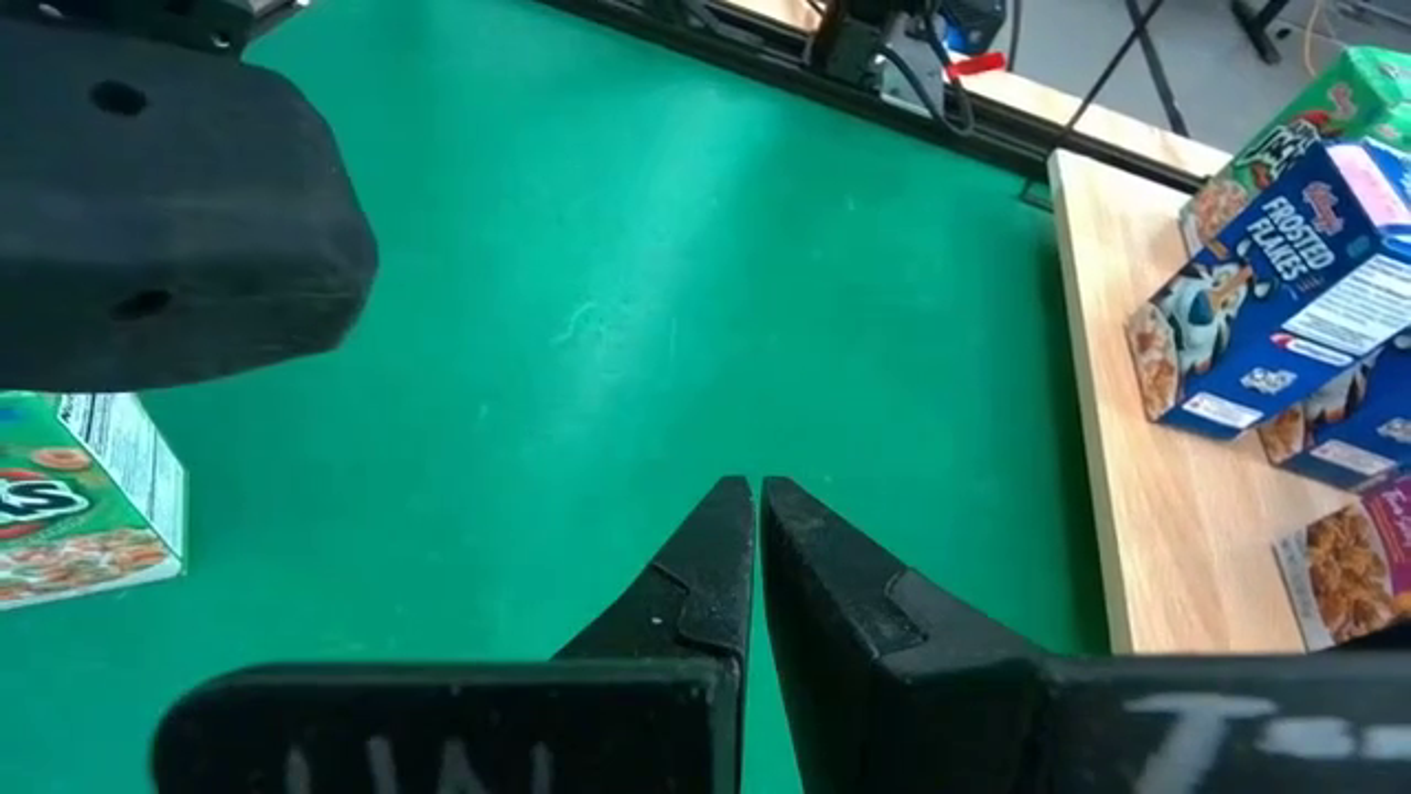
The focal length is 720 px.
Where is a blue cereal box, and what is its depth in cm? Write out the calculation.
Pixel: (1271, 316)
Opposite edges: (1224, 228), (1350, 367)
Span in pixels = √((1350 - 1224)² + (367 - 228)²) = 188 px
Physical span ≈ 8.0 cm
Distance from the camera = focal length · physical span / span in pixels = 720 · 8.0 / 188 = 30.6 cm
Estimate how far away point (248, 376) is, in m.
0.30
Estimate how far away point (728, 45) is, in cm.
53.8
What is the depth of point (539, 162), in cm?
43.1
